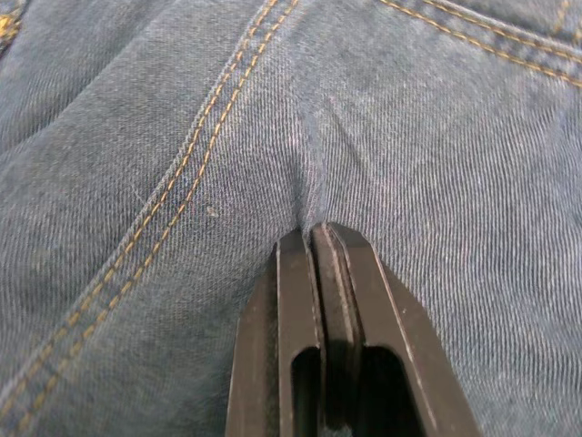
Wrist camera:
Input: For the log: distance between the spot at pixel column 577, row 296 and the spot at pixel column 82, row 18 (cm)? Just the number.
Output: 17.7
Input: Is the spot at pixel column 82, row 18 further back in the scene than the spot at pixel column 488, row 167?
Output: yes
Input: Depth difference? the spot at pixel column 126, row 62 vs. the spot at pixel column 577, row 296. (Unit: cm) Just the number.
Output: 2.6
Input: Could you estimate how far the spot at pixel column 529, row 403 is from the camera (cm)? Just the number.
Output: 8.0
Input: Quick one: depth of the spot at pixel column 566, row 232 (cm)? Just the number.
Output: 9.3
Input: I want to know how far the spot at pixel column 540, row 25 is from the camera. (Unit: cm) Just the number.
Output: 10.3
